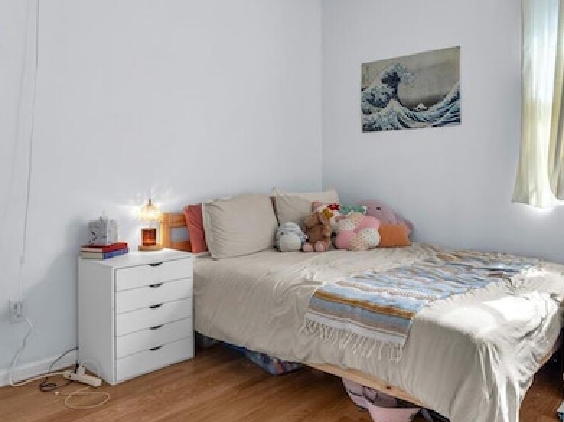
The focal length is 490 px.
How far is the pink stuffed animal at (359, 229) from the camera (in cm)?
335.0
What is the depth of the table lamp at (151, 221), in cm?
302.9
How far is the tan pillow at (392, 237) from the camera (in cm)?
344.4
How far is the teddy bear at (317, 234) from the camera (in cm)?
333.5
